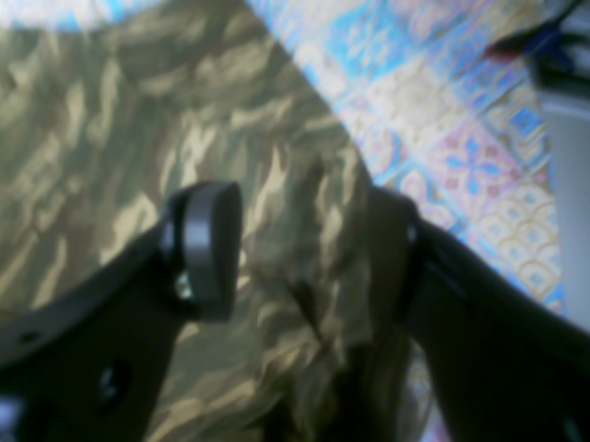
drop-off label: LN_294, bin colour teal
> Which is closer to where the photo was taken from, the point at (266, 201) or the patterned cloth near (457, 153)?
point at (266, 201)
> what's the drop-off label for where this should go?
The drop-off label is LN_294.
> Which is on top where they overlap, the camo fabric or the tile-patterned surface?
The camo fabric is lying on top of the tile-patterned surface.
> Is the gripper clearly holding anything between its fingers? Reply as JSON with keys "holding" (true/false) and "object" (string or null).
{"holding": false, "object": null}
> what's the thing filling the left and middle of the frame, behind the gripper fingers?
dark green and brown camouflage-style fabric
> Report the depth value at the point at (357, 121). Answer in metres. A rough figure will do. Leave out the unit.
0.32
> Say the depth of the point at (204, 23). Answer in metres. A rough figure will do. Leave out the unit.
0.32
